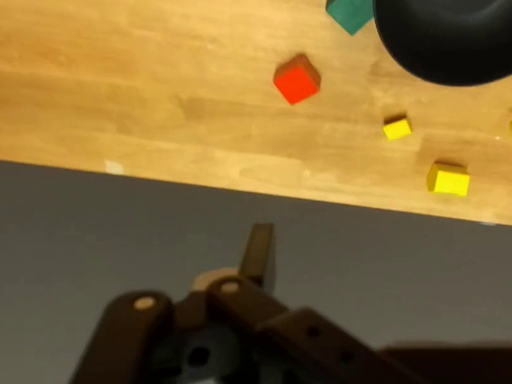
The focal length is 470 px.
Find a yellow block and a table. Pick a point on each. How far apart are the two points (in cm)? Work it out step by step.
Yellow block: pixel (448, 181), depth ~ 58.1 cm
Table: pixel (134, 110), depth ~ 56.6 cm
Difference in the image plane ~ 39.4 cm
Depth difference = 58.1 - 56.6 = 1.5 cm
Distance = sqrt(difference in the image plane**2 + depth difference**2) = sqrt(39.4**2 + 1.5**2) = 39.4 cm
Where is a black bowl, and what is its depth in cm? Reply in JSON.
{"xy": [471, 40], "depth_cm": 45.6}
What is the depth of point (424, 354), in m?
0.094
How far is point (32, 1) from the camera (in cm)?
47.9
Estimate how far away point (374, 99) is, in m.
0.532
